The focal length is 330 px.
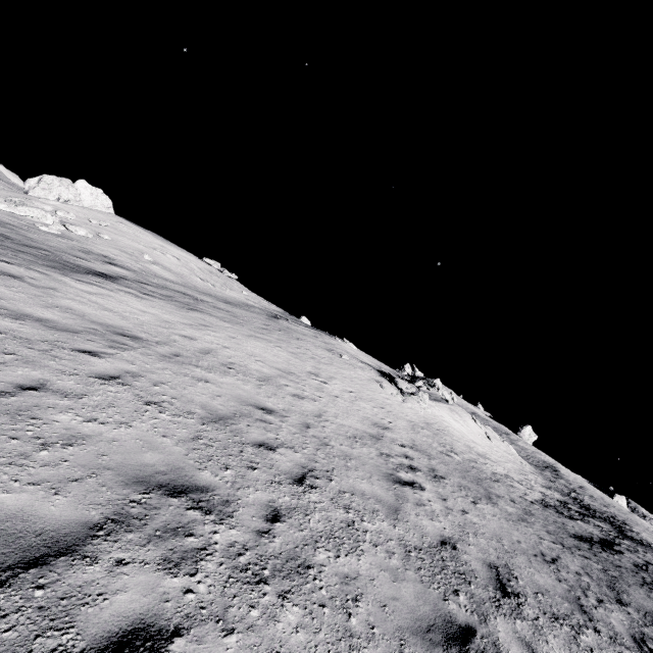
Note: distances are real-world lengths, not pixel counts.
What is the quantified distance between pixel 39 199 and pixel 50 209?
165 centimetres

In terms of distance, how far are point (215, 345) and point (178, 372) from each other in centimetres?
353

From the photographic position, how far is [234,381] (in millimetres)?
9391

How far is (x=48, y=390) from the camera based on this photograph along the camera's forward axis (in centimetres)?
505

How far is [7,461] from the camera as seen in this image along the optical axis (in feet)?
11.7

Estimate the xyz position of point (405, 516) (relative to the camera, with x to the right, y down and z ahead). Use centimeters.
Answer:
(163, 392, 673)

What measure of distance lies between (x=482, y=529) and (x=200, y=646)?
7.58 meters

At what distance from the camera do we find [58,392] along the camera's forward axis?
5.12 m

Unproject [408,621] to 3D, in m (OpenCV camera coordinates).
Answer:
(1.03, 3.70, 4.09)

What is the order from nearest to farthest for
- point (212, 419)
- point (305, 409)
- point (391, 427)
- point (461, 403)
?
point (212, 419), point (305, 409), point (391, 427), point (461, 403)

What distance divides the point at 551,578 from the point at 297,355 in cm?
1107

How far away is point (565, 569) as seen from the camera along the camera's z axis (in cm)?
808

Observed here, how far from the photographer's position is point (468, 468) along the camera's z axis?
13109mm

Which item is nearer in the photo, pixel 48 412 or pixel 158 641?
pixel 158 641

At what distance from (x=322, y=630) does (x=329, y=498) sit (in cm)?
254

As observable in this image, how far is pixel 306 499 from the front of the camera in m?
5.59

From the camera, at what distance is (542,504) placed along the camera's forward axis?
14.2m

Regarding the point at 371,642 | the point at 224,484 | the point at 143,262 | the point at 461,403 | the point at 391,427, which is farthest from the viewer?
the point at 461,403

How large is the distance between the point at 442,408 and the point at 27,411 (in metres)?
19.8

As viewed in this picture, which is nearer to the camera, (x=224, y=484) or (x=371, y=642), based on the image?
(x=371, y=642)

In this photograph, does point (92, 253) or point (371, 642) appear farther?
point (92, 253)

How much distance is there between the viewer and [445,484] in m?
9.94

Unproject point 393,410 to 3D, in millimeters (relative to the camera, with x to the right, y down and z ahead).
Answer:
(3061, 3855, 14953)
